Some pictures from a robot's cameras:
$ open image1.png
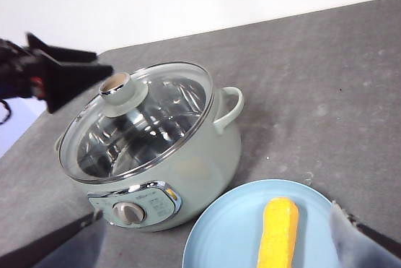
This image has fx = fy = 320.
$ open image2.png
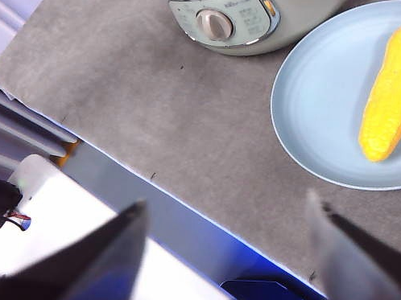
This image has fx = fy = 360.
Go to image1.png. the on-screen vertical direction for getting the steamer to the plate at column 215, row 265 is down
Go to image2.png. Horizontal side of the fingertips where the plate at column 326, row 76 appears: right
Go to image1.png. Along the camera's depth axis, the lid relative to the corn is farther.
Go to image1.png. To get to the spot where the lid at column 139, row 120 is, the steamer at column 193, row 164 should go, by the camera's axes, 98 mm left, 67 mm up and 127 mm forward.
